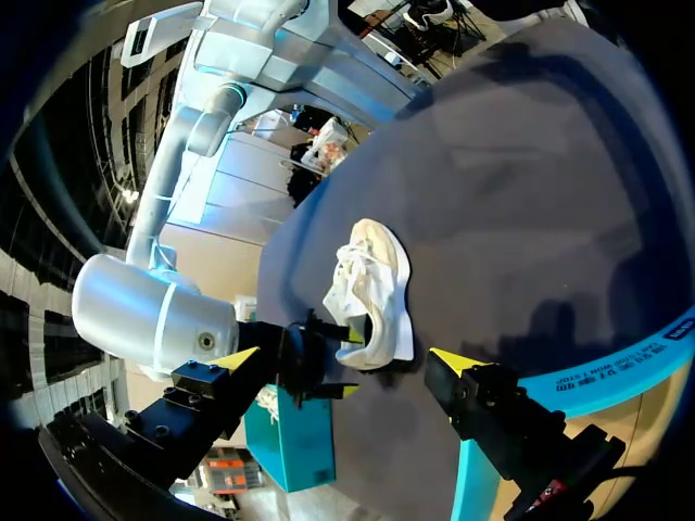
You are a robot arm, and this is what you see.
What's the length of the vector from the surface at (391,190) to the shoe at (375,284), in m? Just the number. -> 0.238
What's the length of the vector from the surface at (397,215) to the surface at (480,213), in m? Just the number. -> 0.179
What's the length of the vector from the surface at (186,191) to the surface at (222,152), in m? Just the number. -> 0.483
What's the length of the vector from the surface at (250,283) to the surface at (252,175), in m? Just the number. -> 1.327
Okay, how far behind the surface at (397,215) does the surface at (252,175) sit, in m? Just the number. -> 2.048
